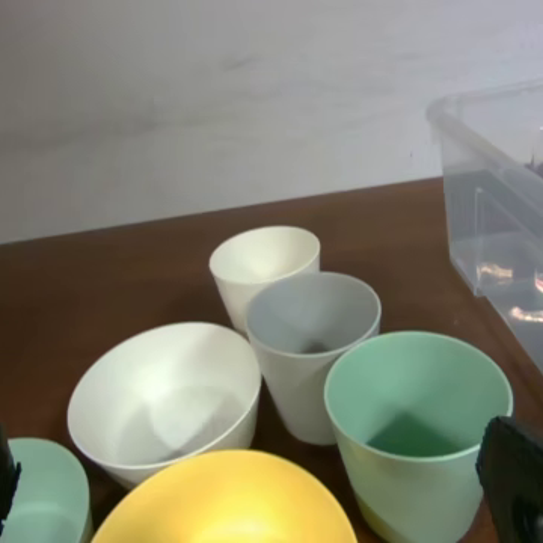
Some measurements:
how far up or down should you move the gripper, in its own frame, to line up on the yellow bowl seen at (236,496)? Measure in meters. down 0.136 m
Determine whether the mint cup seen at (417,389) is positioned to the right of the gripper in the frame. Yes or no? yes
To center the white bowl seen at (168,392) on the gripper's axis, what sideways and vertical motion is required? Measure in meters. left 0.061 m; down 0.163 m
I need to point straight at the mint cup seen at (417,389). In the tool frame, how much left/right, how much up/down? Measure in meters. right 0.086 m; down 0.095 m
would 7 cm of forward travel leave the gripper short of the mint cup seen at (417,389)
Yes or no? yes
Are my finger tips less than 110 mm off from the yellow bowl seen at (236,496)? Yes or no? no
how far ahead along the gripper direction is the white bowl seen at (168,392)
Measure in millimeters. 210 mm
